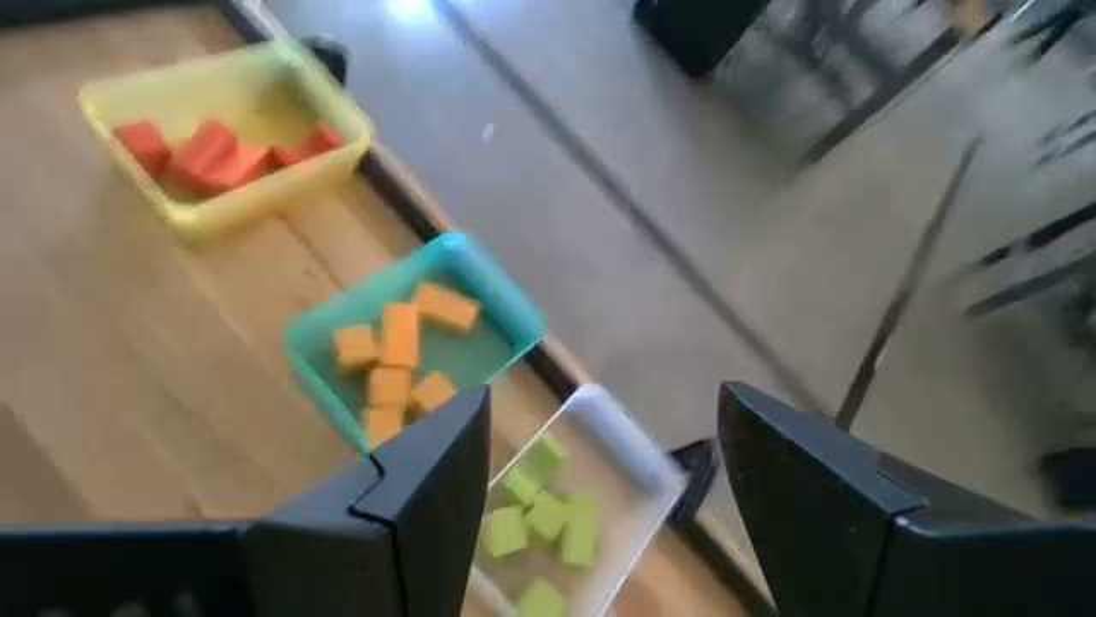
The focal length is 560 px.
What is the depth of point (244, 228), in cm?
48.5
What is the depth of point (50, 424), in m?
0.366
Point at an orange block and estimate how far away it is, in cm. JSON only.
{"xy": [401, 314], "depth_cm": 49.0}
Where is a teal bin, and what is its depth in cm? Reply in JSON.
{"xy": [451, 263], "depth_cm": 53.3}
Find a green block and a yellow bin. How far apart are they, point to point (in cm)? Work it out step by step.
Green block: pixel (504, 530), depth ≈ 46.6 cm
Yellow bin: pixel (264, 88), depth ≈ 53.2 cm
Offset across the image ≈ 46.5 cm
Depth offset = 53.2 - 46.6 = 6.6 cm
Distance = √(offset across the image² + depth offset²) = √(46.5² + 6.6²) = 47.0 cm
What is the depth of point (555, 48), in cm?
238.0
